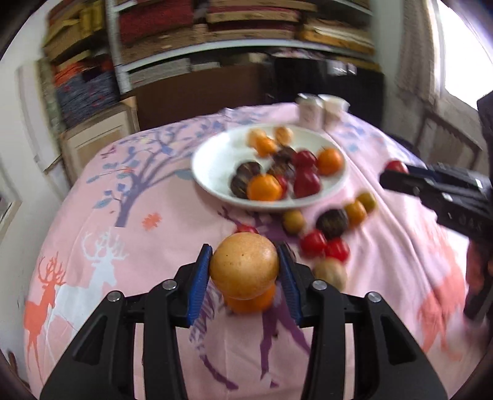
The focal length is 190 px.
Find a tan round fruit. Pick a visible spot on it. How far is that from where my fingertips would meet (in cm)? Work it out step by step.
Where the fingertips would meet: pixel (243, 252), depth ~ 13.1 cm
Tan round fruit: pixel (244, 265), depth ~ 10.1 cm
Ahead = object depth - fingertip depth = 10.1 - 13.1 = -3.0 cm
Right of the fingertips ~ 0.1 cm
Down from the fingertips ~ 0.0 cm
Total distance = sqrt(ahead**2 + right**2 + down**2) = sqrt((-3.0)**2 + 0.1**2 + 0.0**2) = 3.0 cm
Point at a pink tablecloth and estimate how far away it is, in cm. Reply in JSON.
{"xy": [160, 237], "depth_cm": 23.2}
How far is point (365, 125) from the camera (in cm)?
44.5
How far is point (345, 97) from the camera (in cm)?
104.4
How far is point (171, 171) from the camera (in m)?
0.344
